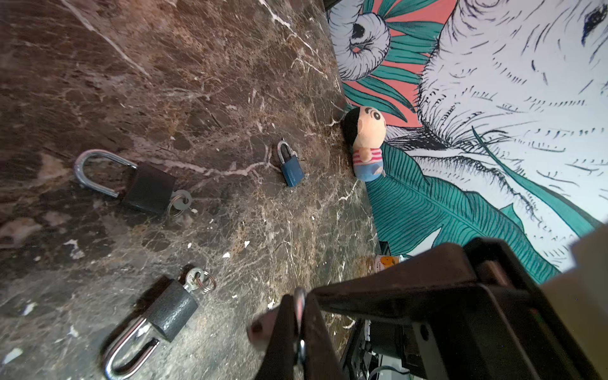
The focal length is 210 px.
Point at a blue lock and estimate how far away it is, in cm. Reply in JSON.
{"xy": [291, 168], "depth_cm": 31.5}
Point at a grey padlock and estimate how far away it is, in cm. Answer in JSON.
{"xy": [171, 309], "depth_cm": 16.1}
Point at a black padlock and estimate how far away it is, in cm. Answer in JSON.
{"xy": [149, 187], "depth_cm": 16.2}
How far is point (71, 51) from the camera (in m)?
0.147
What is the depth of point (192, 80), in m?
0.220
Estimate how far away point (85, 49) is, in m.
0.153
